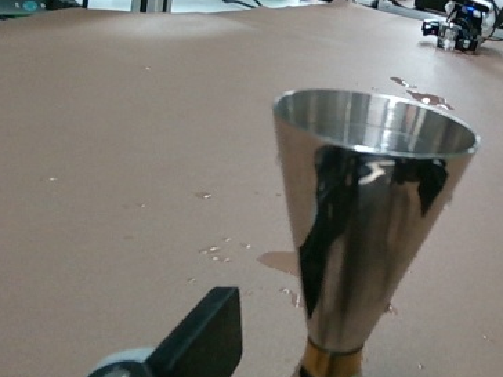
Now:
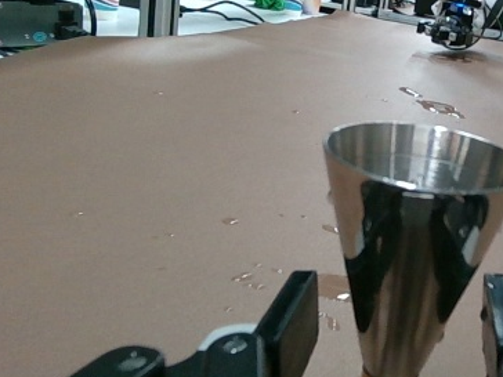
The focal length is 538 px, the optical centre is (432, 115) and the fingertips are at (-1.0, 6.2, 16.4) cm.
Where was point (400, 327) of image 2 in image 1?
[346, 294]
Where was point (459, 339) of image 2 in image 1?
[423, 322]
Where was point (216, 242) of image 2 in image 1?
[187, 214]
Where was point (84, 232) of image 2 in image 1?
[55, 197]
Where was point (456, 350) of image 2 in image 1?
[419, 333]
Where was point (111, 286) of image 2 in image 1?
[75, 251]
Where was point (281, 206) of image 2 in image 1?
[257, 184]
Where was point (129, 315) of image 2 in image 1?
[90, 280]
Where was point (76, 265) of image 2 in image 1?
[42, 229]
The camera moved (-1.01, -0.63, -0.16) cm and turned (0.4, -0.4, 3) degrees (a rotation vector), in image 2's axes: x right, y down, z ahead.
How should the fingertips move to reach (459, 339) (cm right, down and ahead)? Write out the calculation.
Same point in image 1: (423, 322)
Lens distortion: small
With the camera's turn undone = (423, 322) rotated by (-0.4, 0.4, -3) degrees = (438, 326)
Shift in x = 438 - 459 = -21 px
Pixels from centre = 438 - 432 = 6 px
Depth = (focal length * move right - pixels from centre * move ahead) / shift = (538 * (-1.01) - 6 * (-0.16)) / (-21) = (-543.38 - (-0.96)) / (-21) = -542.42 / (-21) = 25.8 cm
Right of the camera = (x - centre x) * depth / focal length = (459 - 432) * 25.8 / 538 = 1.3 cm
Down from the camera = (y - centre y) * depth / focal length = (339 - 115) * 25.8 / 538 = 10.7 cm
Offset = (right, down, depth) - fingertips = (1.3, 10.7, 25.8) - (-1.0, 6.2, 16.4) = (2.3, 4.5, 9.4) cm
Between the fingers? no
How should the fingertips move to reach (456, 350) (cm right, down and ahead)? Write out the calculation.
Same point in image 1: (419, 333)
Lens distortion: small
With the camera's turn undone = (419, 333) rotated by (-0.4, 0.4, -3) degrees = (434, 338)
Shift in x = 434 - 456 = -22 px
Pixels from centre = 434 - 432 = 2 px
Depth = (focal length * move right - pixels from centre * move ahead) / shift = (538 * (-1.01) - 2 * (-0.16)) / (-22) = (-543.38 - (-0.32)) / (-22) = -543.06 / (-22) = 24.7 cm
Right of the camera = (x - centre x) * depth / focal length = (456 - 432) * 24.7 / 538 = 1.1 cm
Down from the camera = (y - centre y) * depth / focal length = (350 - 115) * 24.7 / 538 = 10.8 cm
Offset = (right, down, depth) - fingertips = (1.1, 10.8, 24.7) - (-1.0, 6.2, 16.4) = (2.1, 4.6, 8.3) cm
Between the fingers? no
